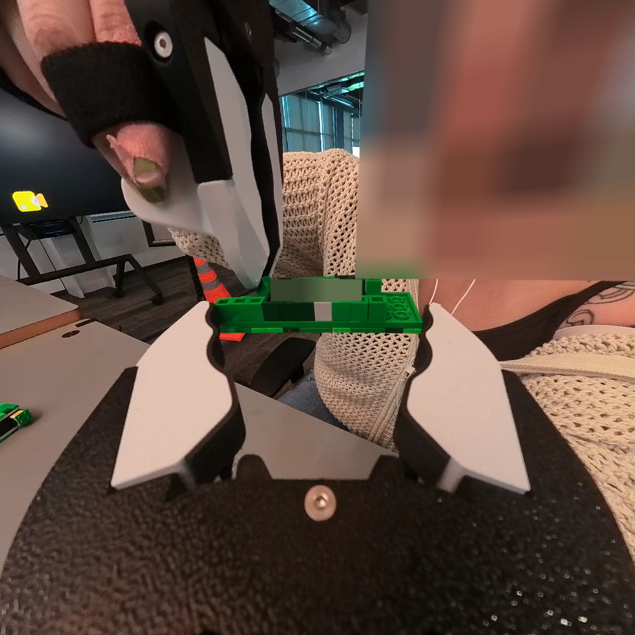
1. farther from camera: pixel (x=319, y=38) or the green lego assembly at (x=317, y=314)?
In this photo, of pixel (x=319, y=38) and the green lego assembly at (x=317, y=314), the more distant one is pixel (x=319, y=38).
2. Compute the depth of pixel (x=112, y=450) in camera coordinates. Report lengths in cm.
Pixel (x=112, y=450) lies at roughly 6.1 centimetres from the camera.
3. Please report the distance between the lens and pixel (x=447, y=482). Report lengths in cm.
In this image, the depth of pixel (x=447, y=482) is roughly 6.2 centimetres.
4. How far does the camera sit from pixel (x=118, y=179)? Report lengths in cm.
Pixel (x=118, y=179) has a depth from the camera of 249.7 centimetres.
